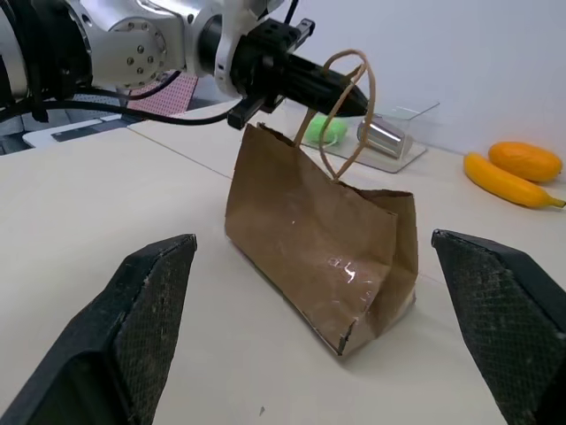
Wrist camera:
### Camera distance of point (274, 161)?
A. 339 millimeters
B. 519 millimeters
A.

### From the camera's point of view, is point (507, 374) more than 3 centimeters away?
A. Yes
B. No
A.

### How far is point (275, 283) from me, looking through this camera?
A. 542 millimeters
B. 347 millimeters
B.

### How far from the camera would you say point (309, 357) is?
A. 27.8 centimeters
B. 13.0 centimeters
A.

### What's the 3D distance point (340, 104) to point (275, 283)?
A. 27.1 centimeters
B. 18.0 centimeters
B.

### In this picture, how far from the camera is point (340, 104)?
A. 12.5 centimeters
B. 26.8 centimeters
B.

